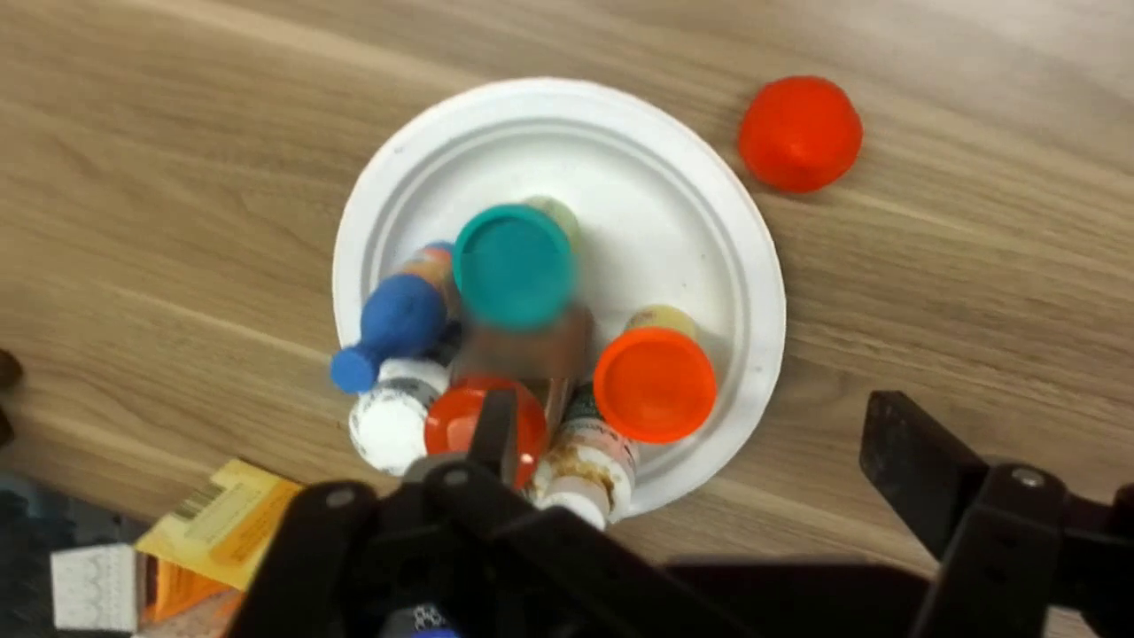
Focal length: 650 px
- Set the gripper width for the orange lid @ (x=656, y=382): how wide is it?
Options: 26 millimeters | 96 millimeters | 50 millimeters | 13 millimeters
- 50 millimeters
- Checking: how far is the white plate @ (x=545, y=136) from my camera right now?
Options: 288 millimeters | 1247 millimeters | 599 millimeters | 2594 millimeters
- 288 millimeters
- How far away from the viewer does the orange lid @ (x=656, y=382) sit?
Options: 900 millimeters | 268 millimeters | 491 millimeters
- 268 millimeters
